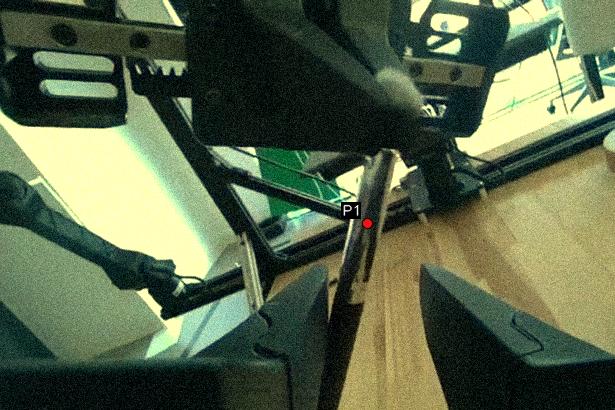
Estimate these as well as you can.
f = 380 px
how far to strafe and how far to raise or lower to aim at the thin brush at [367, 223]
0.005 m to the left; 0.020 m up

